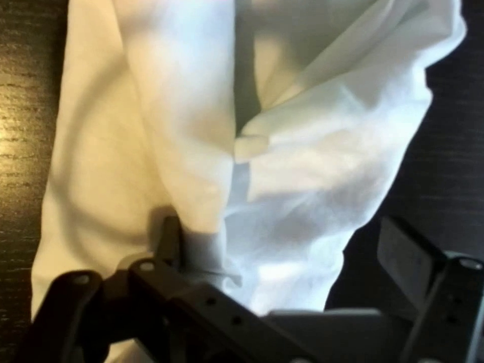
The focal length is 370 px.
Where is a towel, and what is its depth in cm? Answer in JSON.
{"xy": [186, 101], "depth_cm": 13.7}
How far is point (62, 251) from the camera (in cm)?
17.1
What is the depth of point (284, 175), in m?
0.156
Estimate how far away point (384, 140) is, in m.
0.152
